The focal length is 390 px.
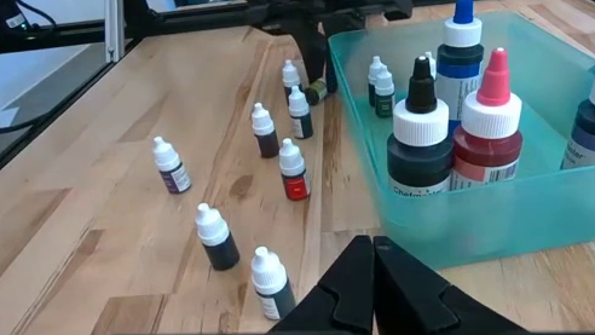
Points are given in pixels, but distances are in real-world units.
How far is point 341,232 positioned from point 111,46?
531mm

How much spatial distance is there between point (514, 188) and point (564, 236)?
0.221 feet

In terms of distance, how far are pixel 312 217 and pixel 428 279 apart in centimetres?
20.8

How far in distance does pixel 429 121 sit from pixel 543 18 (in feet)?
1.557

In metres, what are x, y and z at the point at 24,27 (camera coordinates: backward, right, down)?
(-0.668, -0.425, -0.219)

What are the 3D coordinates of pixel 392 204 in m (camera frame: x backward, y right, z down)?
(-0.189, 0.046, 0.018)

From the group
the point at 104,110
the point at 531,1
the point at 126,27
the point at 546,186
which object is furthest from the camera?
the point at 126,27

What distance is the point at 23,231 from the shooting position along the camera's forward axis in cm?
32.2

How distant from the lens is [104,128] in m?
0.450

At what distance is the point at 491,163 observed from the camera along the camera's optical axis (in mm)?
194

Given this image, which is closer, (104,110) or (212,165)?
(212,165)

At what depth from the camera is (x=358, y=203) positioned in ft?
0.931

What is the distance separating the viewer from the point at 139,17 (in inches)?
26.52

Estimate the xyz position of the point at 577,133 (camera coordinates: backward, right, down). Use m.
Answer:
(-0.205, 0.155, -0.019)

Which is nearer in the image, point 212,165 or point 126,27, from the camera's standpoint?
point 212,165

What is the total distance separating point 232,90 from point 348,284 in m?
0.432

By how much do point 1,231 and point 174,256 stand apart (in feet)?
0.517

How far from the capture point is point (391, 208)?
191 millimetres

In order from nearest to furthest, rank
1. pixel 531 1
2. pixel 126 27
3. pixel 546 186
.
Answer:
pixel 546 186, pixel 531 1, pixel 126 27

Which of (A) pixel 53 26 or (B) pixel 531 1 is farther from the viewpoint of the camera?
(A) pixel 53 26

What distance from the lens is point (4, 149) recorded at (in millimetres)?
429

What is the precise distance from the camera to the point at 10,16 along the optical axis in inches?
25.80

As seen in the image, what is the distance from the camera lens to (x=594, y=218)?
20.3cm
